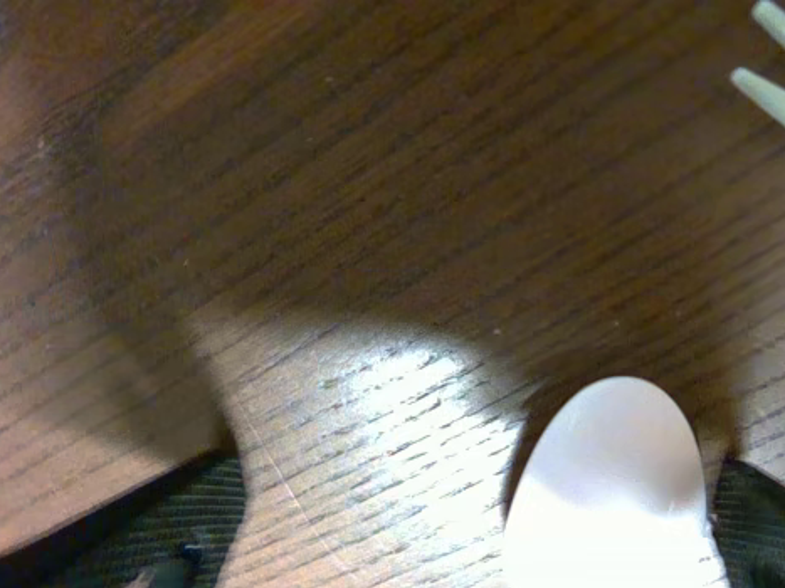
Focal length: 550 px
Prompt: For the TCP to reach the white spoon at (607, 531), what translation is needed in the TCP frame? Tell me briefly.
Response: The fingertips need to go 2.5 centimeters to the right, 0.9 centimeters down and 0.1 centimeters forward.

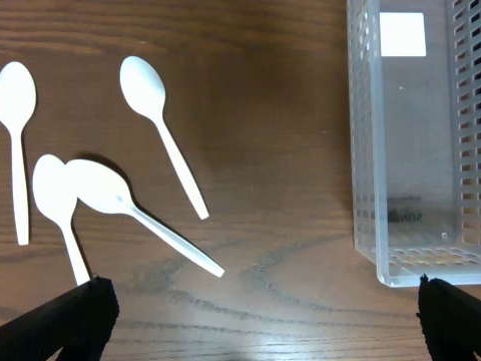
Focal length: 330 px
Prompt: For the TCP to reach the white spoon at (15, 91), what translation is needed in the TCP frame? Tell me briefly.
Response: The fingertips need to go 22.9 centimeters to the left, 1.5 centimeters up and 23.1 centimeters forward.

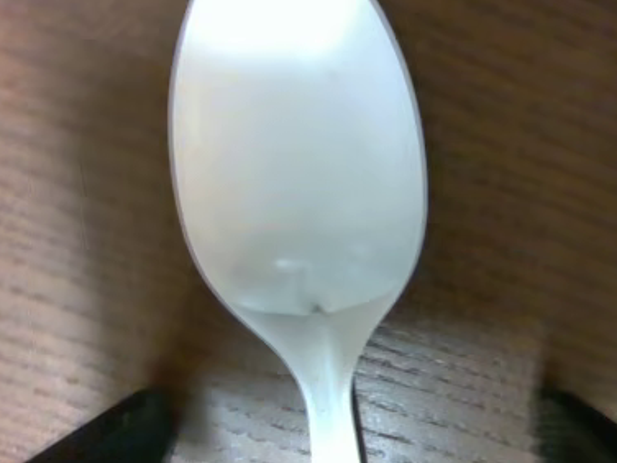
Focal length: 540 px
Prompt: For the TCP to reach the spoon at (297, 138), what translation is needed in the TCP frame? Tell me briefly.
Response: The fingertips need to go 0.6 centimeters to the left, 4.9 centimeters up and 0.6 centimeters forward.

